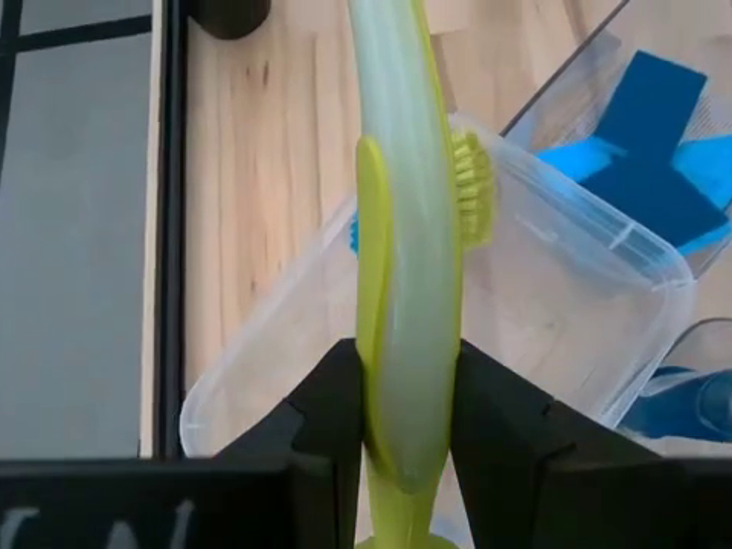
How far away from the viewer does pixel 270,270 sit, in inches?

17.5 inches from the camera.

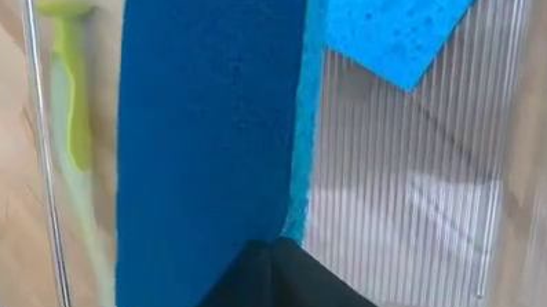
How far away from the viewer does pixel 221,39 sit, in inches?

4.5 inches from the camera.

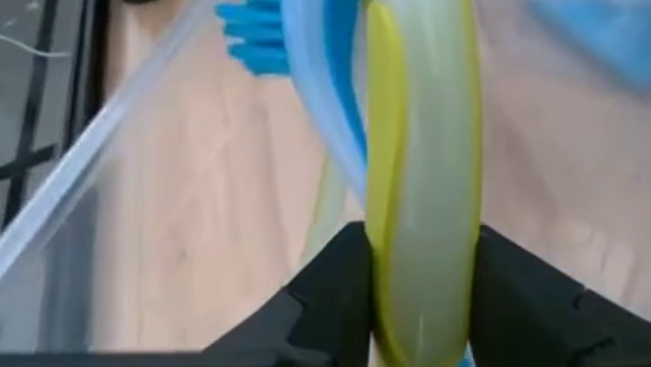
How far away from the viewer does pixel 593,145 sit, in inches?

10.7 inches from the camera.

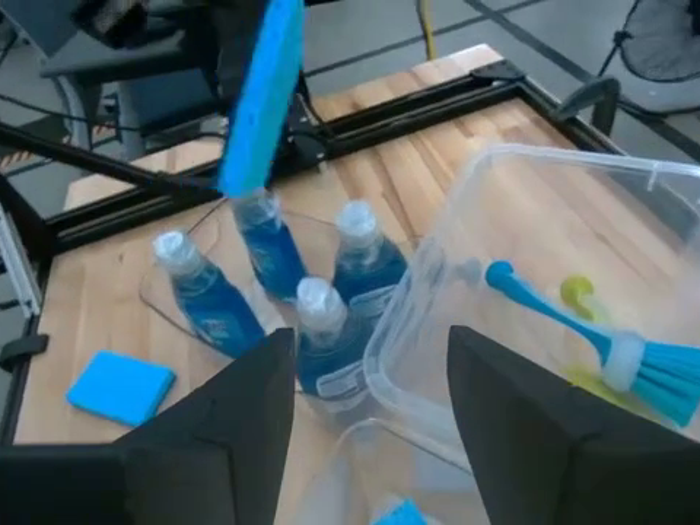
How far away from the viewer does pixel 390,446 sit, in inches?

16.0 inches from the camera.

